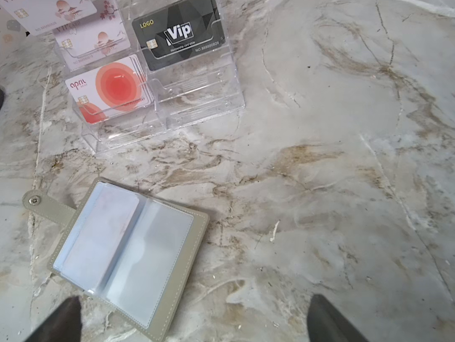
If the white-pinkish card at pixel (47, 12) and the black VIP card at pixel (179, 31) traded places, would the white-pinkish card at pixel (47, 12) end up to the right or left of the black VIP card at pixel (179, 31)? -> right
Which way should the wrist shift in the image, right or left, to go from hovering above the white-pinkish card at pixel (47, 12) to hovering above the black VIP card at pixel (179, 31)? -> right
